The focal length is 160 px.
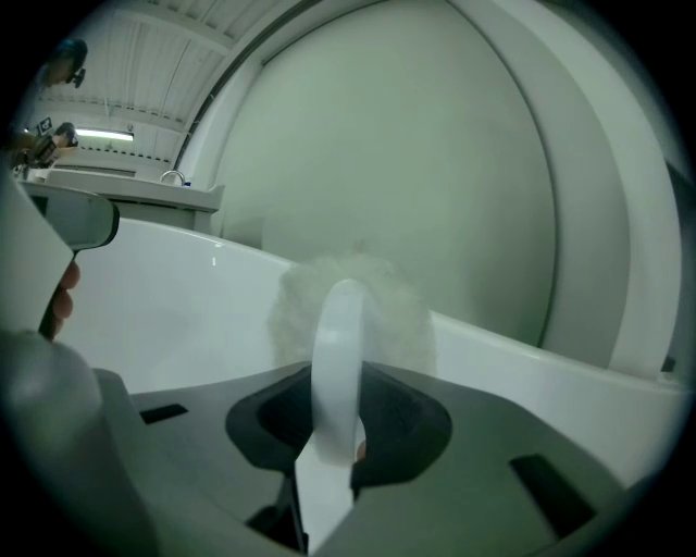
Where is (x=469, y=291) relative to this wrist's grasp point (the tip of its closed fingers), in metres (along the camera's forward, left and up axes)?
(0.171, -0.250, 0.030)

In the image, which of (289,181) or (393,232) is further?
(289,181)

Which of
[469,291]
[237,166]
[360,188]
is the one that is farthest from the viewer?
[237,166]

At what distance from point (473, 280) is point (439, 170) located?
9.59 inches

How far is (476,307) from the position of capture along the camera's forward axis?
0.270 m

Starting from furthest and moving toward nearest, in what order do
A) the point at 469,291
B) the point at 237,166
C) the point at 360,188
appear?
1. the point at 237,166
2. the point at 360,188
3. the point at 469,291

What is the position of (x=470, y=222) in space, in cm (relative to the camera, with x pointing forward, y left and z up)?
(27.0, -24.8, 11.3)

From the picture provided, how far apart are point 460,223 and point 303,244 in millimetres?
399

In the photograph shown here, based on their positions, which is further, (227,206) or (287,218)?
(227,206)

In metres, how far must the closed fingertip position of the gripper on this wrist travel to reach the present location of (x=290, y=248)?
0.444

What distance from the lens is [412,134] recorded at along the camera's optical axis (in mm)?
307

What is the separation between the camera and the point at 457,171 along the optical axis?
27.2 centimetres

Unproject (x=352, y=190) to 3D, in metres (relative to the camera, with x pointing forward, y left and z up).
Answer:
(0.388, -0.019, 0.225)

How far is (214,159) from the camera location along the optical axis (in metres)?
0.822

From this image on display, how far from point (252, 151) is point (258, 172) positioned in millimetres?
191

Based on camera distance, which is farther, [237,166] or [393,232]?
[237,166]

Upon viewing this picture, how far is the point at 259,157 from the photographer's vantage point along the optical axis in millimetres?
600

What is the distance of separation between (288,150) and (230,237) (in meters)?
0.496

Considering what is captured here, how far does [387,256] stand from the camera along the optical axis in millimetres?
354

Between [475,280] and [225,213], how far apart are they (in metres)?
1.095

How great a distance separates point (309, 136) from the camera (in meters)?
0.456

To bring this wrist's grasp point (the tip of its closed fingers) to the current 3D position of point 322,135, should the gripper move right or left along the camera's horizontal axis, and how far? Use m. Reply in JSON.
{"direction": "left", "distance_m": 0.068}

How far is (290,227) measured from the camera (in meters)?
0.492

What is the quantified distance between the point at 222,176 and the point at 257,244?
748 mm

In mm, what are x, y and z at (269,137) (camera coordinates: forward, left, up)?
(570, 349, 647)

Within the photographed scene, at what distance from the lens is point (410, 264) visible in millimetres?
331
